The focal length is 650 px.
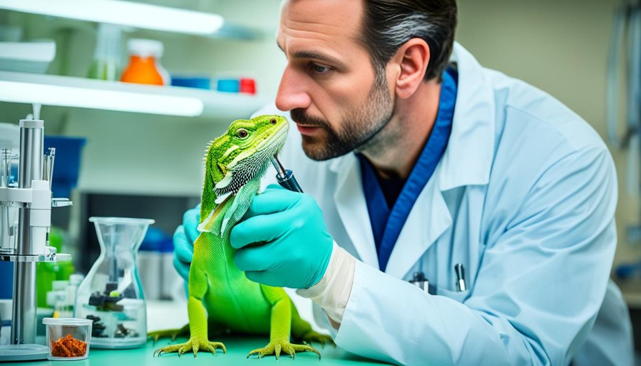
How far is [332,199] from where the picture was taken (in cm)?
184

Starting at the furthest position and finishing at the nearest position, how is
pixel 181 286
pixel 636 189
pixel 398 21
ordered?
pixel 636 189
pixel 181 286
pixel 398 21

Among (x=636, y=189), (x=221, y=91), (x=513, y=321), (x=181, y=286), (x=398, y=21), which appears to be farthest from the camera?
(x=636, y=189)

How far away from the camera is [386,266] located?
1668 millimetres

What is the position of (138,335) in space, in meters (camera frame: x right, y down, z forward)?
(-0.34, 0.29, 1.22)

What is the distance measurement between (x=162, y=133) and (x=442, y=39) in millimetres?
1733

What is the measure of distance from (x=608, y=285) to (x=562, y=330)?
61 centimetres

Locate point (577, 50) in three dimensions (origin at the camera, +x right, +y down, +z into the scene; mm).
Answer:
(1406, -726, 3562)

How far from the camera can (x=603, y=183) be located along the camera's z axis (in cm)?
154

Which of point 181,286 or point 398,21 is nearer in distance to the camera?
point 398,21

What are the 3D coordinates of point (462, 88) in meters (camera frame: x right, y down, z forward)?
(0.39, -0.26, 1.81)

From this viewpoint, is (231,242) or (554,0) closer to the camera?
(231,242)

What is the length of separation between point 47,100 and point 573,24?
2730 millimetres

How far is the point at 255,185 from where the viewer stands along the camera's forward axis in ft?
3.77

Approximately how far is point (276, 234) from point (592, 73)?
2.98m

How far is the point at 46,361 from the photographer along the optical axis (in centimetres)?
110

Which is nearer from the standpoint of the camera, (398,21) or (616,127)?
(398,21)

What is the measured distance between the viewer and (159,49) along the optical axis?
268 centimetres

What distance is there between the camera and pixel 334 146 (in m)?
1.62

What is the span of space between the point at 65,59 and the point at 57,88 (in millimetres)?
615

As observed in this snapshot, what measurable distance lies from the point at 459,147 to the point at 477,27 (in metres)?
2.06

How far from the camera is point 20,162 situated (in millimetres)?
1110

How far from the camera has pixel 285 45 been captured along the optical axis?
159 centimetres
